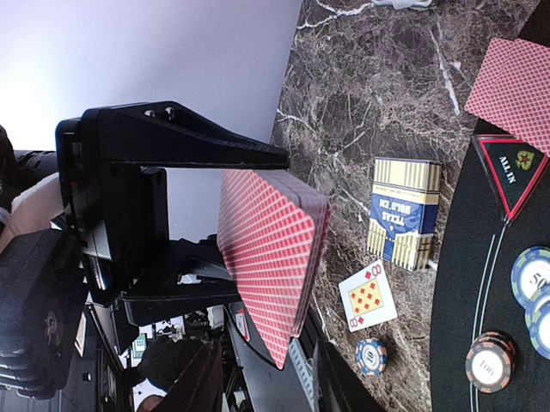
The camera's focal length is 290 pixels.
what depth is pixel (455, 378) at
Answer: roughly 17.6 cm
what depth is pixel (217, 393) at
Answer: roughly 9.1 cm
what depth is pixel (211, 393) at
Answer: roughly 8.0 cm
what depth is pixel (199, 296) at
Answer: roughly 13.9 cm
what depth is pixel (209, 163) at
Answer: roughly 11.5 cm
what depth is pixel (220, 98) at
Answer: roughly 53.2 cm
